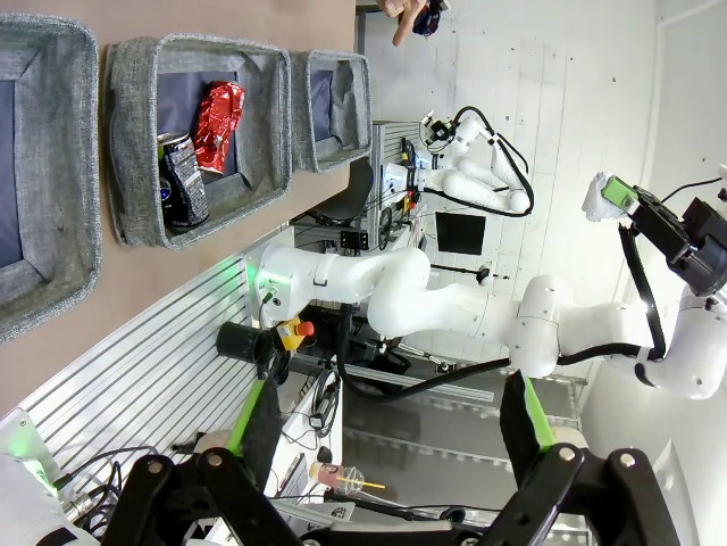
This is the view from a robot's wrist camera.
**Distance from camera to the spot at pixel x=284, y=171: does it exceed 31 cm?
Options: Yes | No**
Yes

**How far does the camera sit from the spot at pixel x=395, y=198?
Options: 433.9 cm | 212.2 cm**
212.2 cm

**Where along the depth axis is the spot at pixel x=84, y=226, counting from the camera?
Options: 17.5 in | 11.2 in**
11.2 in

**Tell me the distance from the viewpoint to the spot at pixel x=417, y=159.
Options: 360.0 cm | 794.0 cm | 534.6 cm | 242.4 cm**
242.4 cm

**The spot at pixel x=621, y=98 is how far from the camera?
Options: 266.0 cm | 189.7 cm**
266.0 cm

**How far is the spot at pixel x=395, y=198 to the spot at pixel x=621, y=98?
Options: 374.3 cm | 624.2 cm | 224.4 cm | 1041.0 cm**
224.4 cm

